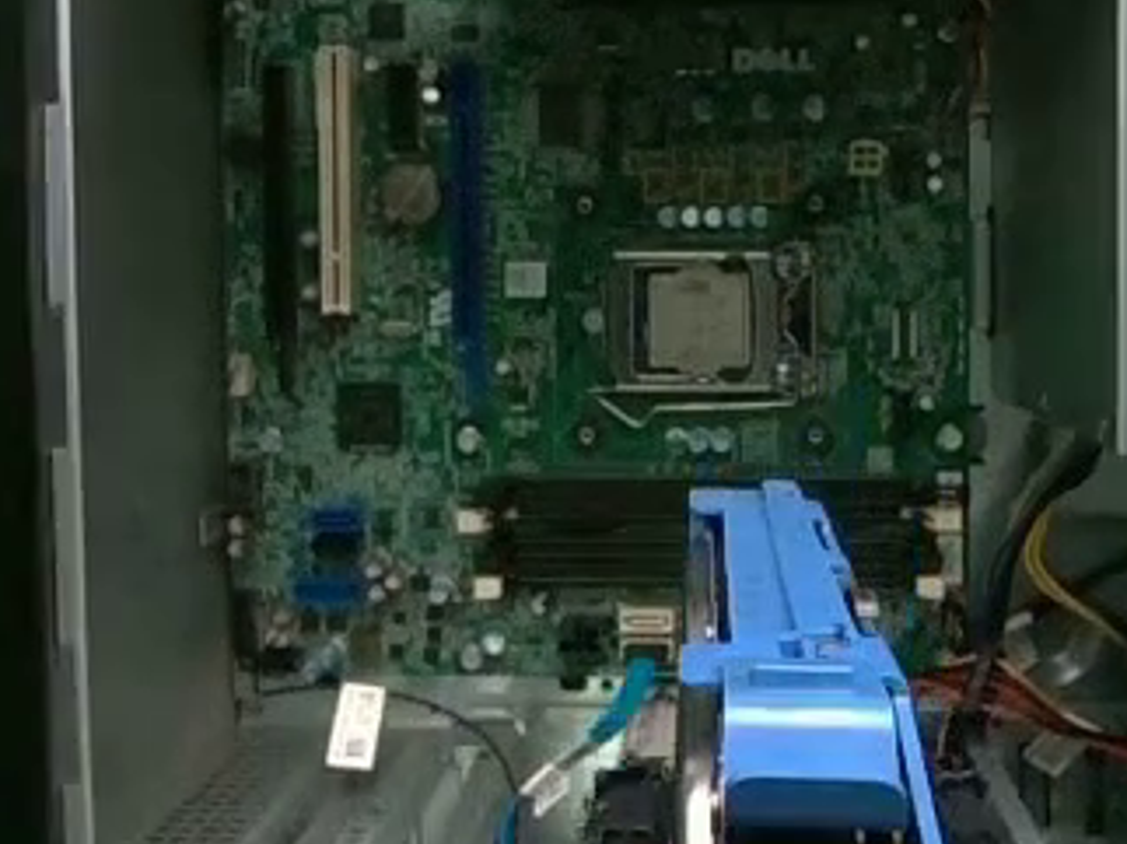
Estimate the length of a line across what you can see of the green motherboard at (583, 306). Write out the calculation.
Physical size ≈ 24.4 cm
Edges: (230, 310), (968, 303)
Size in pixels = sqrt((968 - 230)^2 + (310 - 303)^2) = 738 px
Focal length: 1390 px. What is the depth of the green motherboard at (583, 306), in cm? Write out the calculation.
Distance from the camera = focal length * physical size / size in pixels = 1390 * 24.4 / 738 = 46.0 cm
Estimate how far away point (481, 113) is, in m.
0.45
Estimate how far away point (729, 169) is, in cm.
45.1
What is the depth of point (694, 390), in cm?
45.2
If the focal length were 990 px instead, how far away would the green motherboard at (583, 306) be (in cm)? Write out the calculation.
Distance from the camera = focal length * physical size / size in pixels = 990 * 24.4 / 738 = 32.7 cm
